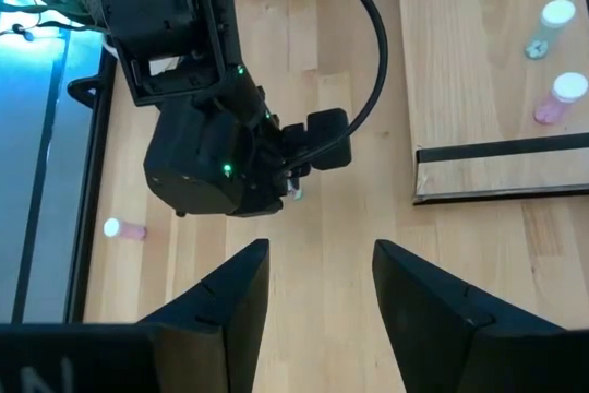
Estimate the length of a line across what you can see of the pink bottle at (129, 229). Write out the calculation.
True span ~ 6.0 cm
Opposite edges: (103, 227), (145, 231)
Span in pixels = sqrt((145 - 103)**2 + (231 - 227)**2) = 42 px
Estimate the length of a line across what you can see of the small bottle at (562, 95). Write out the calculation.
True span ~ 6.3 cm
Opposite edges: (538, 122), (582, 74)
Span in pixels = sqrt((582 - 538)**2 + (122 - 74)**2) = 65 px
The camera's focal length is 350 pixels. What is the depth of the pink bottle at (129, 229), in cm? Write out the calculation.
Depth = focal length * true span / span in pixels = 350 * 6.0 / 42 = 50.0 cm
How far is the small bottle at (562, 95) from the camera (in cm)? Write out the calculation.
Depth = focal length * true span / span in pixels = 350 * 6.3 / 65 = 33.9 cm
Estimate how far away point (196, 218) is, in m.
0.530
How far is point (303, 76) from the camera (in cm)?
53.4
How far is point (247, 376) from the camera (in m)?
0.087
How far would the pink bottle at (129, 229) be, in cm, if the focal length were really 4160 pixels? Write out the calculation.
Depth = focal length * true span / span in pixels = 4160 * 6.0 / 42 = 594.3 cm
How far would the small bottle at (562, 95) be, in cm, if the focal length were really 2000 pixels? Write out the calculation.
Depth = focal length * true span / span in pixels = 2000 * 6.3 / 65 = 193.8 cm
